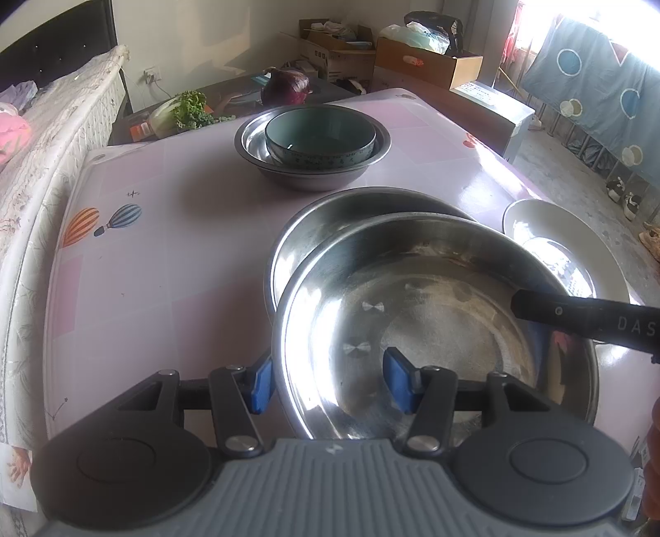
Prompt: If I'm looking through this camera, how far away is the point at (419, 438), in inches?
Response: The depth is 2.4 inches.

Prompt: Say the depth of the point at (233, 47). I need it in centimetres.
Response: 130.8 centimetres or so.

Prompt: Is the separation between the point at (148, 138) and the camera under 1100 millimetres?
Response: Yes

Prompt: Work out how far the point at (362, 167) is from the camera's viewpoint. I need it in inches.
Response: 11.1 inches, roughly.

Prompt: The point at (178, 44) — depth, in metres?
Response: I'd estimate 1.135 metres.

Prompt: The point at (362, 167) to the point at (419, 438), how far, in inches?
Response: Somewhere around 10.4 inches.

